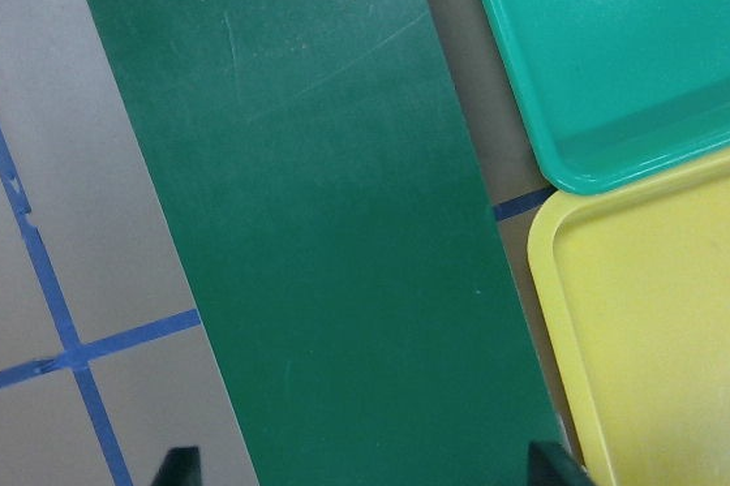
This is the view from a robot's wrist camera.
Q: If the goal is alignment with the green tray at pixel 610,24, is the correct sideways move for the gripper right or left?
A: right
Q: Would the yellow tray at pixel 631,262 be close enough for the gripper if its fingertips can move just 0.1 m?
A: nope
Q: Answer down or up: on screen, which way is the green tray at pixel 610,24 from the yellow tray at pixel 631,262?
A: up
